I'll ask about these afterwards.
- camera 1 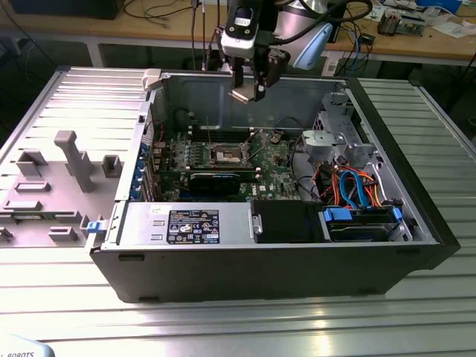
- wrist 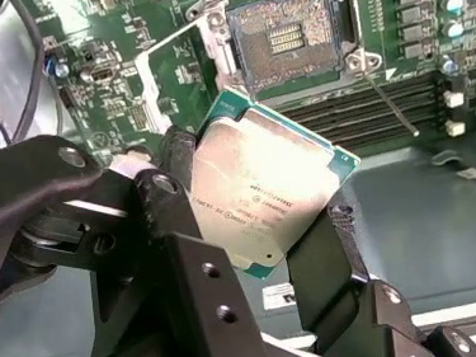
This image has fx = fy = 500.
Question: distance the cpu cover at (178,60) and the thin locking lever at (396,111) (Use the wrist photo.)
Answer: around 13.9 cm

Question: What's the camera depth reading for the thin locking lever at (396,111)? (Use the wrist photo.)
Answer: around 32.2 cm

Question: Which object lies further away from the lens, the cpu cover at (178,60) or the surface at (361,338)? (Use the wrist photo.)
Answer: the cpu cover at (178,60)

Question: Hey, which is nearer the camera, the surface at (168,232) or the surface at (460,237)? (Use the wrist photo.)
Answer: the surface at (168,232)

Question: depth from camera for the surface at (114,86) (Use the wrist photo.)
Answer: around 31.4 cm

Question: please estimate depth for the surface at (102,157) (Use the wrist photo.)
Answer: around 34.0 cm

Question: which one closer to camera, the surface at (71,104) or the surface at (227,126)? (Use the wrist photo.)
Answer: the surface at (227,126)

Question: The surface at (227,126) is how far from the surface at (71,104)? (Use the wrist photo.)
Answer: around 20.8 cm

